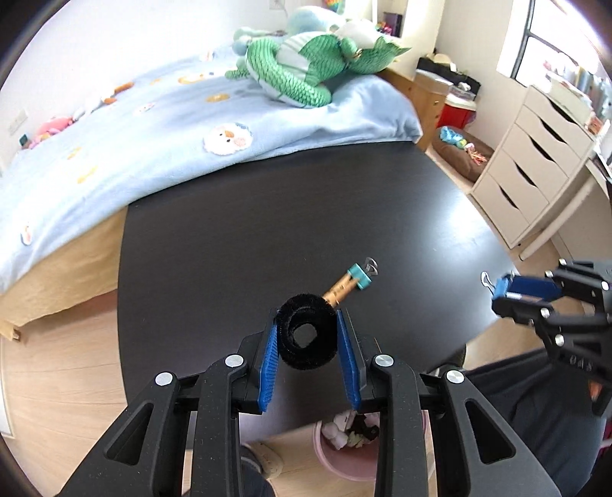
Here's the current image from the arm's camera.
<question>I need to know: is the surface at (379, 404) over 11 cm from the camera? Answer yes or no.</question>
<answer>No</answer>
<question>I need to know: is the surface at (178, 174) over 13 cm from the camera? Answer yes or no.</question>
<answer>Yes</answer>
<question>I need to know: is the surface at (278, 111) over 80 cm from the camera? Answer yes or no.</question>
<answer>No</answer>
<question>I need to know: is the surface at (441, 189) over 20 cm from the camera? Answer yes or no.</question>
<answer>Yes</answer>
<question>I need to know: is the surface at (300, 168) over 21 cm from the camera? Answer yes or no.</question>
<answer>Yes</answer>
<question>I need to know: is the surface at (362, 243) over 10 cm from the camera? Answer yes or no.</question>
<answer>Yes</answer>
